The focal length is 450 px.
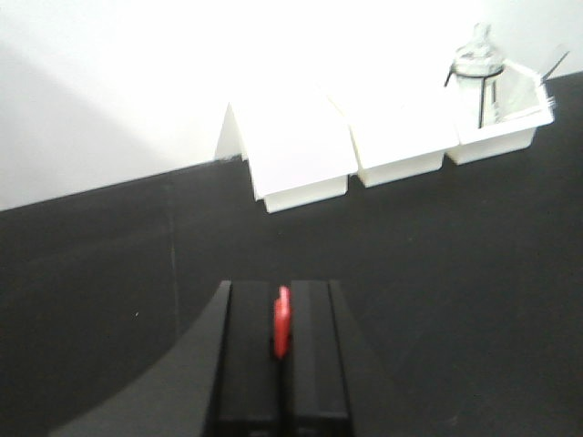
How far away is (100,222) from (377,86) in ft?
1.79

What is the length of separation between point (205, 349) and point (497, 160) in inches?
29.28

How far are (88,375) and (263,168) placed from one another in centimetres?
34.0

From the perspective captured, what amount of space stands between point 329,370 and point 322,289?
2.9 cm

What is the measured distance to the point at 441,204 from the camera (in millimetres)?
663

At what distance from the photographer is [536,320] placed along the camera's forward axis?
0.48m

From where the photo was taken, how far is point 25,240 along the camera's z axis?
0.73 metres

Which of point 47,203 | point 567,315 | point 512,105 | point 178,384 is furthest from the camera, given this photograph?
point 47,203

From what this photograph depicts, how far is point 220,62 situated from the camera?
763mm

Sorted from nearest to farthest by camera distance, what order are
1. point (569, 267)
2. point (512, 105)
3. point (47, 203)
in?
point (569, 267) → point (512, 105) → point (47, 203)

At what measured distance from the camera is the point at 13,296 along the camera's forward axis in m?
0.62

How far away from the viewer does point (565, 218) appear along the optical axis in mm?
605

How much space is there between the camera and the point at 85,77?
724mm

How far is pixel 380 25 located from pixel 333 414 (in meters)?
0.81

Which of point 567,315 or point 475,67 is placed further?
point 475,67

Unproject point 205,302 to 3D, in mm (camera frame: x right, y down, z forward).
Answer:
(-96, 131, 569)

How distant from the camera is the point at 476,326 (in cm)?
49.0

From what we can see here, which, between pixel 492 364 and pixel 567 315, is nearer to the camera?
pixel 492 364

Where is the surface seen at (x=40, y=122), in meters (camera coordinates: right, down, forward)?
(-0.395, -0.126, 0.744)

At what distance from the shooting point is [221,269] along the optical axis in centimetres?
61.3

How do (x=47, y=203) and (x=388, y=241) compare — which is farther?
(x=47, y=203)

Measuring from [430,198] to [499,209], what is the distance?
0.09 meters

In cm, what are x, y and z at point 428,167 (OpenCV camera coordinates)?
(23.5, -5.2, 72.3)
